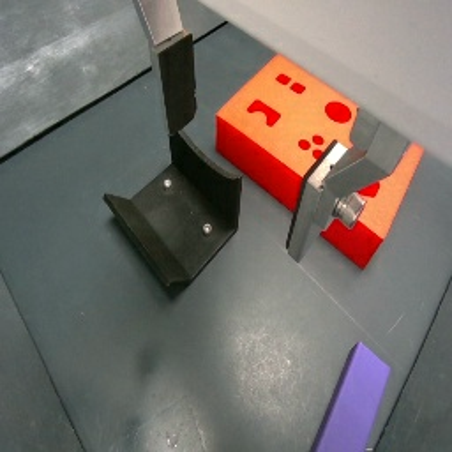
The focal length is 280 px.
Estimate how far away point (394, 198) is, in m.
0.305
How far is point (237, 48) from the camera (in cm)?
53.0
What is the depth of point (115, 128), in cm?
42.2
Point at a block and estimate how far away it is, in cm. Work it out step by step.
Location: (346, 424)
Opposite edges: (334, 396), (377, 410)
Size in pixels = √((377 - 334)² + (410 - 396)²) = 45 px
Physical size ≈ 3.7 cm
Distance = focal length × physical size / size in pixels = 280 × 3.7 / 45 = 23.0 cm
